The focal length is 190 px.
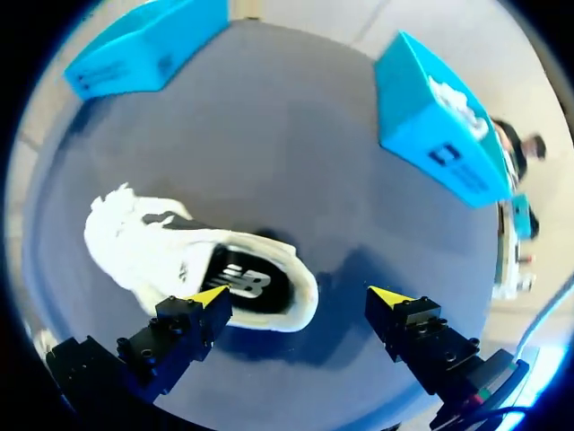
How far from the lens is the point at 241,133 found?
234mm

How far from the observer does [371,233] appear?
26.1cm

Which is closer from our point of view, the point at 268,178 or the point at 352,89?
the point at 268,178

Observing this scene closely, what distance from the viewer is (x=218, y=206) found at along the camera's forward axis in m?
0.216

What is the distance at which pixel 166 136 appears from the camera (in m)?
0.206

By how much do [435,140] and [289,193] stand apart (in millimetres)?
246

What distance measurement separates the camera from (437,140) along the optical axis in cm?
21.9

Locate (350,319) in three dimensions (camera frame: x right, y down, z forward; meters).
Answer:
(0.072, 0.140, 0.237)

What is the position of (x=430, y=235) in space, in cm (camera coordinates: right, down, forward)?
(24.9, 2.8, 29.5)

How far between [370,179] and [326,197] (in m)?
0.084

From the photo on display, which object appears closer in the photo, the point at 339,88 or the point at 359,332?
the point at 359,332

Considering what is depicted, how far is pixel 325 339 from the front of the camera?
0.225 m

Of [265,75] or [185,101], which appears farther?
[265,75]

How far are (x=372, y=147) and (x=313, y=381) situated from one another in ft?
1.269

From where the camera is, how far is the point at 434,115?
177 millimetres

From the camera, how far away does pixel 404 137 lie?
9.67 inches

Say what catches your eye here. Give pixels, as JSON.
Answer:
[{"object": "shoe", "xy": [143, 251]}, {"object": "dark insole", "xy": [238, 283]}]

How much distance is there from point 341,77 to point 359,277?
0.373m
